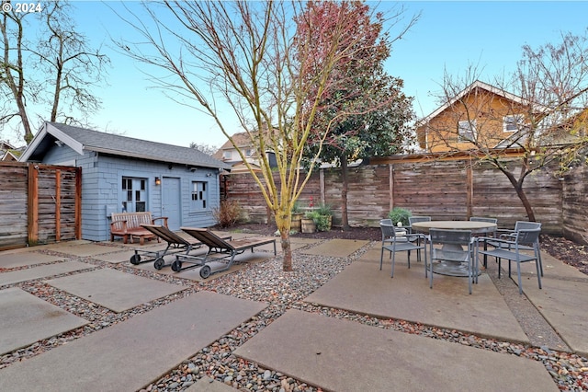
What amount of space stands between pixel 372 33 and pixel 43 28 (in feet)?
55.4

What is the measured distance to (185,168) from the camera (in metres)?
9.98

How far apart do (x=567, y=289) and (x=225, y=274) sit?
14.7 feet

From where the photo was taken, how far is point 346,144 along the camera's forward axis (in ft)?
24.9

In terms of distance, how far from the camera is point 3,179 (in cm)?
655

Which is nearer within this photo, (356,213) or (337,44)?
(337,44)

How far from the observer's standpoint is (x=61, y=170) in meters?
7.54

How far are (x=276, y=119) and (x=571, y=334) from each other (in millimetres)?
4716

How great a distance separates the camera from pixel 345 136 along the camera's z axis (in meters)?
7.77

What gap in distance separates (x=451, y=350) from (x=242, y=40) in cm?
413

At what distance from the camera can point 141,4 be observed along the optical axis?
3434 millimetres

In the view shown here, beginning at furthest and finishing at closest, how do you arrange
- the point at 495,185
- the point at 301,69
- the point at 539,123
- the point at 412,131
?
the point at 412,131 > the point at 495,185 > the point at 539,123 > the point at 301,69

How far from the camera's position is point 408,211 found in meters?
7.69

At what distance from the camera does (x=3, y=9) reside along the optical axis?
40.1 ft

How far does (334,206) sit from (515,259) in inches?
233

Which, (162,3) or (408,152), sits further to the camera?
(408,152)

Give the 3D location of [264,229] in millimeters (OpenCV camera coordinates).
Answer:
(-1025, 1151, 9453)

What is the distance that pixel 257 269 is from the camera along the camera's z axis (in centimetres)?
454

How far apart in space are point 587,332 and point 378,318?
169 centimetres

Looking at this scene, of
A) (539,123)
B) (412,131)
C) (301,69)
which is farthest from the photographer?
(412,131)

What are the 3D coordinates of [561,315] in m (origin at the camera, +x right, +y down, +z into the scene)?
(2.59, 1.15, 2.67)

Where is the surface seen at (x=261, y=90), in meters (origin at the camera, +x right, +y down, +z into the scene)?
(-0.52, -1.69, 4.43)
